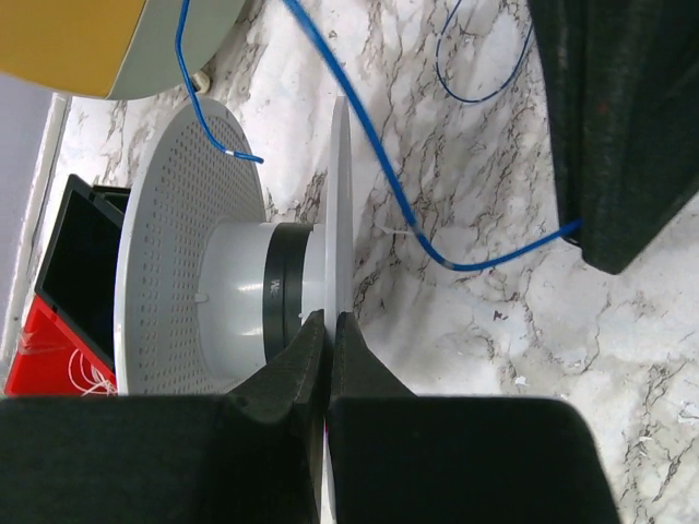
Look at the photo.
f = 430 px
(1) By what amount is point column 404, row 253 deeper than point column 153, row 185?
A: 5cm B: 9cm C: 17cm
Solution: C: 17cm
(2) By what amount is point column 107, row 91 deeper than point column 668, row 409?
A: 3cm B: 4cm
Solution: B: 4cm
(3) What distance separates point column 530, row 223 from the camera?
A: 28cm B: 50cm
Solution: A: 28cm
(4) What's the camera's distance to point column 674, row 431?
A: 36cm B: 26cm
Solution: B: 26cm
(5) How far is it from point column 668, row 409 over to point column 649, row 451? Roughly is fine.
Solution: 3cm
